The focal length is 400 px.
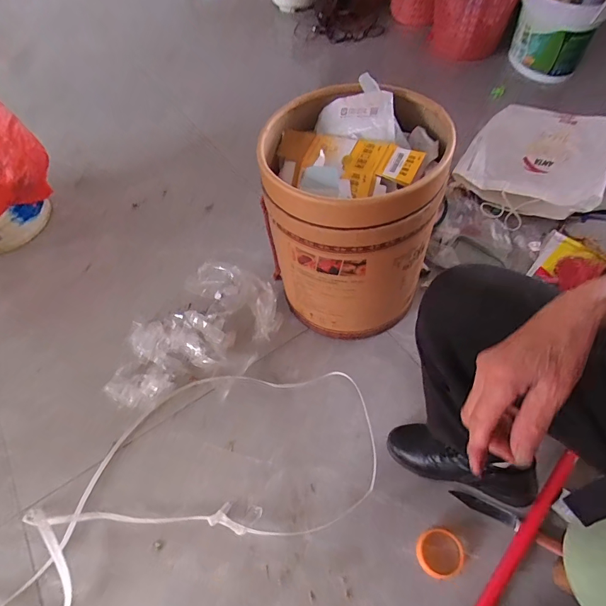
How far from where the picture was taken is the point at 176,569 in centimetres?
69.2

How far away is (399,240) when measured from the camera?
64.4cm

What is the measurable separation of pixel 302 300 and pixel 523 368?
0.57 m

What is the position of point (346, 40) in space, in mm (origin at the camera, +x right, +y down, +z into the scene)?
(185, -1123, 1712)

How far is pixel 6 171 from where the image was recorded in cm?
100.4

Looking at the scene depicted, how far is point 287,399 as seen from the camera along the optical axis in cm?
83.4

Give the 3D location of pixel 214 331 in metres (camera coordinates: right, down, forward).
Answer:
(-0.187, 0.059, 0.843)

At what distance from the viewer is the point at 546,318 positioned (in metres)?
0.31

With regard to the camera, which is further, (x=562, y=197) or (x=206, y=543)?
(x=562, y=197)

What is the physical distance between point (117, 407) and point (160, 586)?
1.127 feet

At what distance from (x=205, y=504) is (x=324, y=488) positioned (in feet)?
0.73

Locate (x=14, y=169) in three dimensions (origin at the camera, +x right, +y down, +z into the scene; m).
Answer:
(-0.741, -0.342, 1.027)

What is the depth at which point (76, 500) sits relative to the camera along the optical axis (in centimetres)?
75.2

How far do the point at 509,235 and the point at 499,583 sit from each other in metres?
0.77

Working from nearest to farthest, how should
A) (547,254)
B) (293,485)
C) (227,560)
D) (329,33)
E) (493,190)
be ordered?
(227,560)
(293,485)
(547,254)
(493,190)
(329,33)

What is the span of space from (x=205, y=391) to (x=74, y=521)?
0.32 metres

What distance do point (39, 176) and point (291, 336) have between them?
89.3cm

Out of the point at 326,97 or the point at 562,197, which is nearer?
the point at 326,97

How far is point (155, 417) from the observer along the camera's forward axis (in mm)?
830

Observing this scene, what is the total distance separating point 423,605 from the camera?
644mm

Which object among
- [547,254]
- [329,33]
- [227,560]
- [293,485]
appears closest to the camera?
[227,560]

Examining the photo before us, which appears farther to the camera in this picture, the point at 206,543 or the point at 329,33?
the point at 329,33

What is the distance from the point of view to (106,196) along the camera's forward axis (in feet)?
4.03
